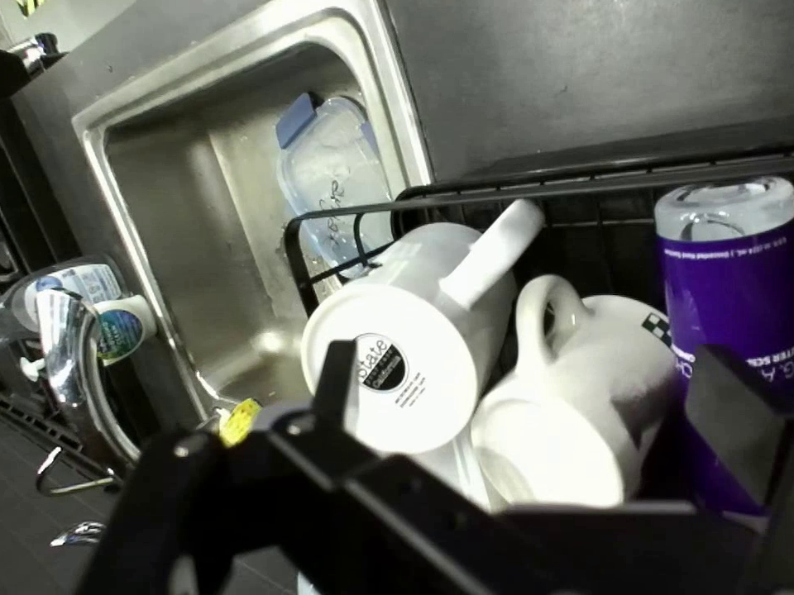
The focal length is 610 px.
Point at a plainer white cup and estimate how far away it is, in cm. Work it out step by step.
Pixel: (588, 388)
Edge pixels: (501, 380), (655, 438)
Size in the image = √((655 − 501)² + (438 − 380)²) = 165 px
Real size ≈ 7.1 cm
Depth = focal length × real size / size in the image = 610 × 7.1 / 165 = 26.2 cm
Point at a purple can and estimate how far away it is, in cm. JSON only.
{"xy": [732, 280], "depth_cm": 22.5}
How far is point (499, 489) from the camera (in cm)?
29.6
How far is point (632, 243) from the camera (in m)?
0.31
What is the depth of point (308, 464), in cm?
10.3
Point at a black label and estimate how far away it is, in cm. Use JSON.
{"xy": [388, 369], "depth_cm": 29.1}
